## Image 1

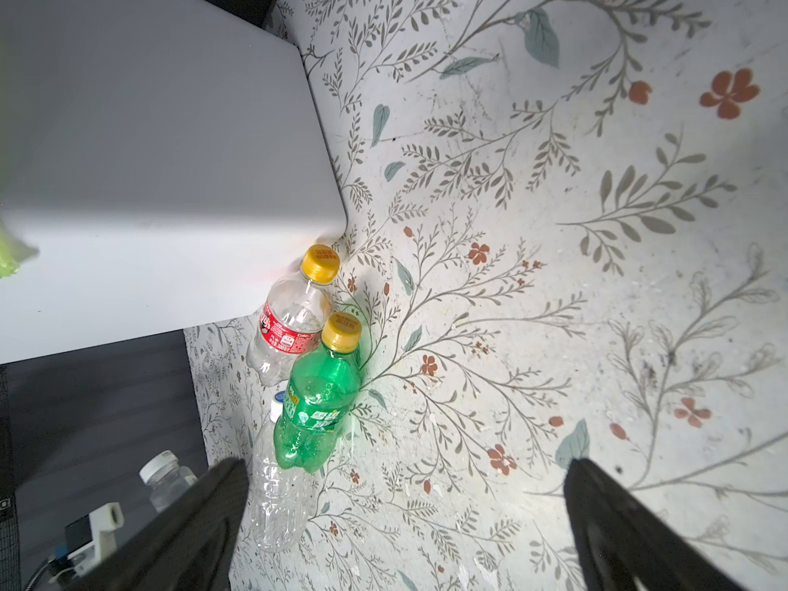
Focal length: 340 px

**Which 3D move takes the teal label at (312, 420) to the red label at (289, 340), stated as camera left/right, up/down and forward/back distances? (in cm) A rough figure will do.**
left: 3 cm, up: 6 cm, forward: 2 cm

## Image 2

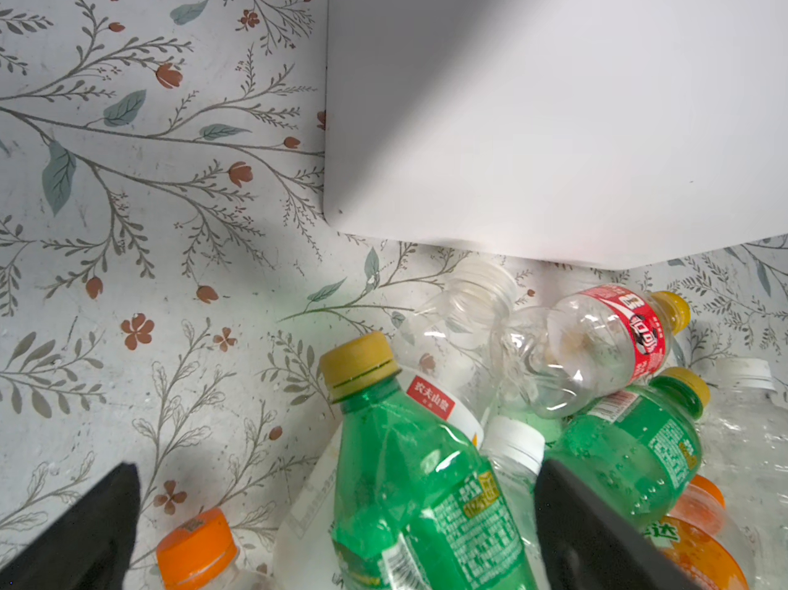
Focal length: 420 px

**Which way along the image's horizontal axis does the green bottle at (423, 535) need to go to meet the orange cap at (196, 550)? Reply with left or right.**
left

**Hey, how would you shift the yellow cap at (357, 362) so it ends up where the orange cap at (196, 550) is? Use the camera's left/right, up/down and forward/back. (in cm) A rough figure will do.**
left: 7 cm, down: 7 cm, forward: 1 cm

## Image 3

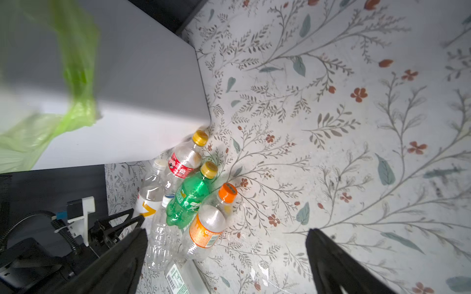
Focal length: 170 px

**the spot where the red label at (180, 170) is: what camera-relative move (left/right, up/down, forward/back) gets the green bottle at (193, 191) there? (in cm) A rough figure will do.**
left: 3 cm, up: 3 cm, forward: 3 cm

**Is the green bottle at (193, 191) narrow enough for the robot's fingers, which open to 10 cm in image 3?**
yes

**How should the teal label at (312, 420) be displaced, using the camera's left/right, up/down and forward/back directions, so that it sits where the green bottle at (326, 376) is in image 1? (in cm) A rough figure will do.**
right: 1 cm, up: 4 cm, back: 1 cm

